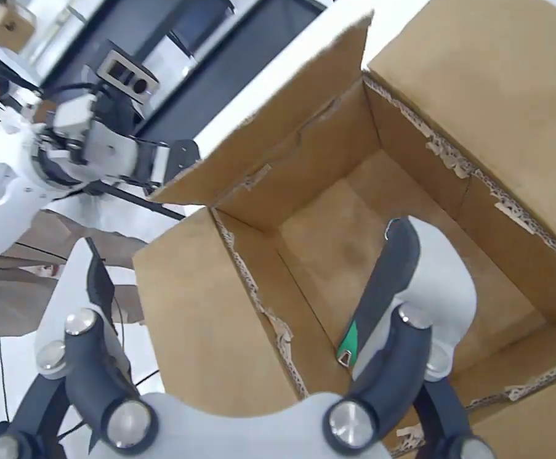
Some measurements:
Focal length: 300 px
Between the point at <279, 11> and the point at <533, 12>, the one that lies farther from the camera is the point at <279, 11>.
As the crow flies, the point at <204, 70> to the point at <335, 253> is 36.5 inches.
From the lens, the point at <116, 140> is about 10.5 inches away.
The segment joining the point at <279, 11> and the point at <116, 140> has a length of 37.2 inches.
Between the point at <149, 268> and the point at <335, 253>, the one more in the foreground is the point at <149, 268>.
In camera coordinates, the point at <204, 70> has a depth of 40.6 inches.
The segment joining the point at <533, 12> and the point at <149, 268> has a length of 17.8 inches.
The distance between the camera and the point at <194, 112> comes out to 39.1 inches.
